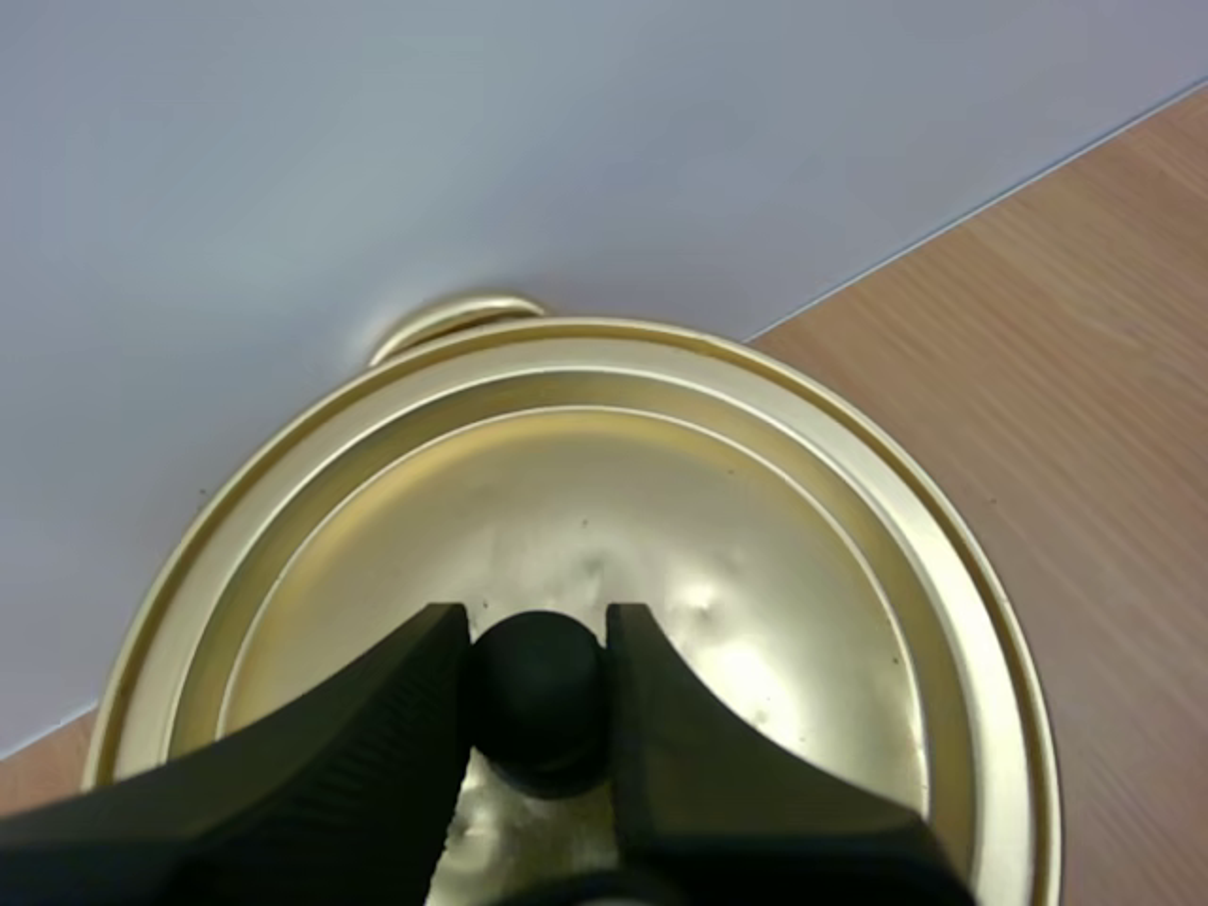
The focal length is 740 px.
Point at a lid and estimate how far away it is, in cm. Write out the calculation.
Location: (518, 461)
Opposite edges: (194, 525), (1021, 637)
Span in the image = √((1021 - 194)² + (637 - 525)²) = 835 px
True span ≈ 16.3 cm
Distance = focal length × true span / span in the image = 740 × 16.3 / 835 = 14.4 cm
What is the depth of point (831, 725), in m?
0.139
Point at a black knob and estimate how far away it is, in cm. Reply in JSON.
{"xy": [535, 689], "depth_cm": 11.4}
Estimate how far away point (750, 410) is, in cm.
15.4
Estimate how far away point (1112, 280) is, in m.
0.269
